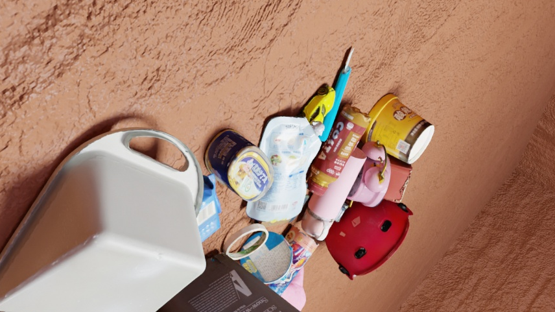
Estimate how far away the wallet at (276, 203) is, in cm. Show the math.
Opposite edges: (247, 202), (305, 201)
Physical span across the view ~ 10.6 cm
Span in pixels = sqrt((305 - 247)**2 + (202 - 201)**2) = 58 px
Focal length ~ 590 px
Distance from the camera = focal length * physical span / span in pixels = 590 * 10.6 / 58 = 107.8 cm
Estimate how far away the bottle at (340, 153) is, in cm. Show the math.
Opposite edges: (359, 109), (310, 191)
Physical span across the view ~ 17.9 cm
Span in pixels = sqrt((359 - 310)**2 + (191 - 109)**2) = 96 px
Distance from the camera = focal length * physical span / span in pixels = 590 * 17.9 / 96 = 110.0 cm
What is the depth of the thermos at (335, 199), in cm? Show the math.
Opposite edges: (356, 147), (311, 237)
Physical span across the view ~ 20.2 cm
Span in pixels = sqrt((356 - 311)**2 + (237 - 147)**2) = 101 px
Distance from the camera = focal length * physical span / span in pixels = 590 * 20.2 / 101 = 118.0 cm
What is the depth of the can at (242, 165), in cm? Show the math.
Opposite edges: (210, 140), (269, 189)
Physical span across the view ~ 11.2 cm
Span in pixels = sqrt((269 - 210)**2 + (189 - 140)**2) = 77 px
Distance from the camera = focal length * physical span / span in pixels = 590 * 11.2 / 77 = 85.8 cm
